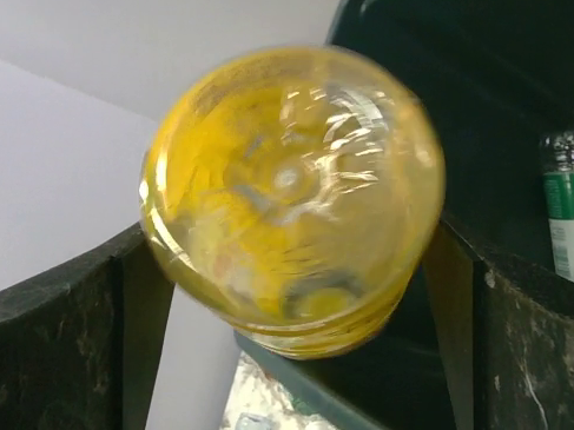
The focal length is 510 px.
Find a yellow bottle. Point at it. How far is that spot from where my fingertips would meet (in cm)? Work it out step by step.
Where the fingertips would meet: at (298, 214), depth ≈ 14.9 cm
Yellow bottle: at (291, 189), depth ≈ 10.6 cm
Ahead = object depth - fingertip depth = 10.6 - 14.9 = -4.3 cm
Right of the fingertips ≈ 0.1 cm
Down from the fingertips ≈ -1.0 cm
Distance = √(ahead² + right² + down²) = √((-4.3)² + 0.1² + (-1.0)²) = 4.4 cm
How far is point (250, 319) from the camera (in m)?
0.10
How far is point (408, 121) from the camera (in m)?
0.11
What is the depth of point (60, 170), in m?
0.94
